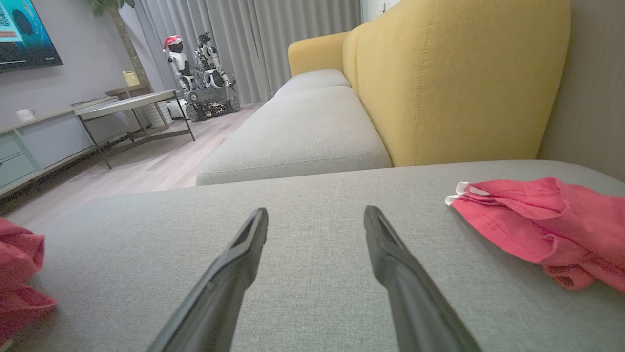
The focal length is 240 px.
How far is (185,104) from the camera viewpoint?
3.161 meters

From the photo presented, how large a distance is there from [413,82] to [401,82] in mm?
48

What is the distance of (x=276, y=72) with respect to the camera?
11.679ft

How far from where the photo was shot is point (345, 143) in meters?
0.659

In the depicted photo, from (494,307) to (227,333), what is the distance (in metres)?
0.225

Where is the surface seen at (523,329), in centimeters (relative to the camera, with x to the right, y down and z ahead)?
(16.4, 10.4, 17.9)

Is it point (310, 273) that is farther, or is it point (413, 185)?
point (413, 185)

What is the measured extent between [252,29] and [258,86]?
738 millimetres

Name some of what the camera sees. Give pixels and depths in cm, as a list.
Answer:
- yellow backrest [439, 83]: 47.2 cm

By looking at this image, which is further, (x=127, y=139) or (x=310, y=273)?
(x=127, y=139)

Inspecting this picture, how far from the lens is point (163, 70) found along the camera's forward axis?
3.521m

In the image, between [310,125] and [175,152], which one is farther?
[175,152]

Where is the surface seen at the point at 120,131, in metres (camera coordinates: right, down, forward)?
(-2.004, -0.665, 2.451)

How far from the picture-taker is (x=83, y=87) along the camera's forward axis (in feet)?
7.826

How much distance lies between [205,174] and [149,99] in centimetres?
177.3

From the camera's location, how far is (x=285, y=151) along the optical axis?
2.202 ft

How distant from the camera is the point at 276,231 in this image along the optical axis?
31.6 cm

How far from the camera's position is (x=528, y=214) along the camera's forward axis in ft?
0.649
